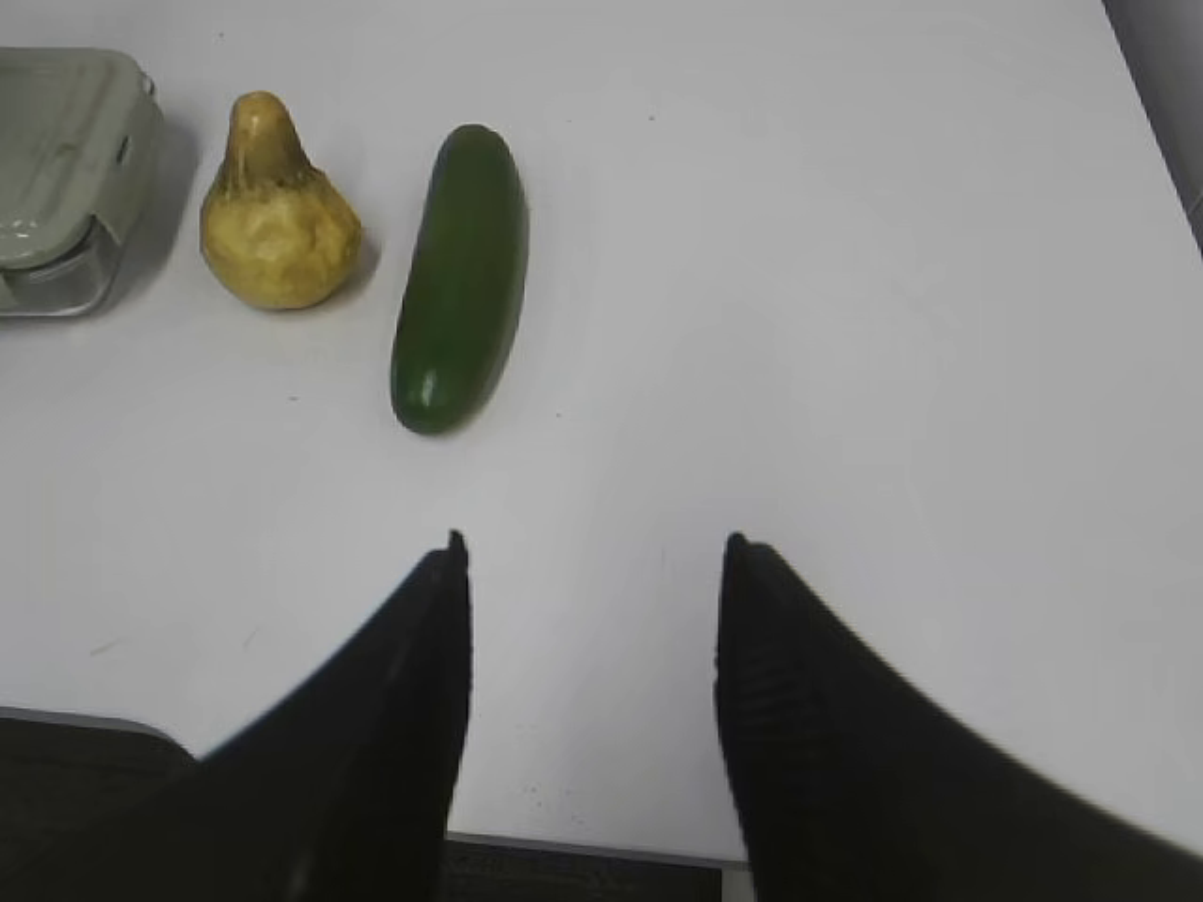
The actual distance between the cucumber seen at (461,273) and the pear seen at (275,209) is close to 0.08 m.
